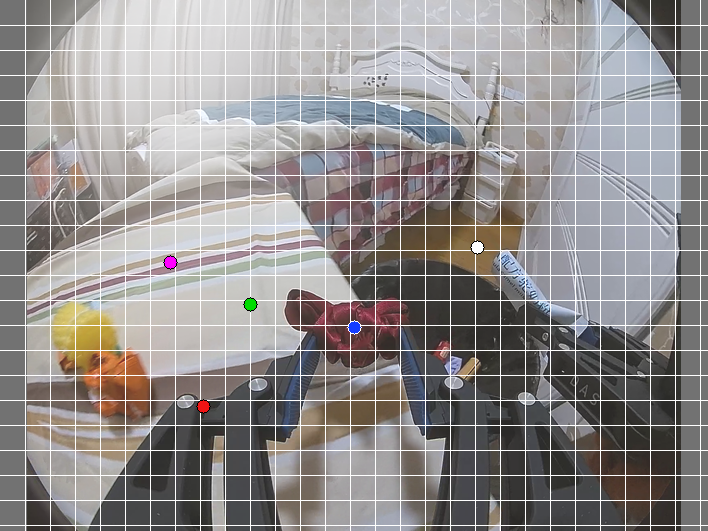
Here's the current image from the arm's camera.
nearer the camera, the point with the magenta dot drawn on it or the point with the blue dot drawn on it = the point with the blue dot drawn on it
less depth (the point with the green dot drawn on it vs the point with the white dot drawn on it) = the point with the green dot drawn on it
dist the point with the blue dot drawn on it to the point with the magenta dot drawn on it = 21.8 cm
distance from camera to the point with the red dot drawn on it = 6.6 cm
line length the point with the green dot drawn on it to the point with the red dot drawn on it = 12.7 cm
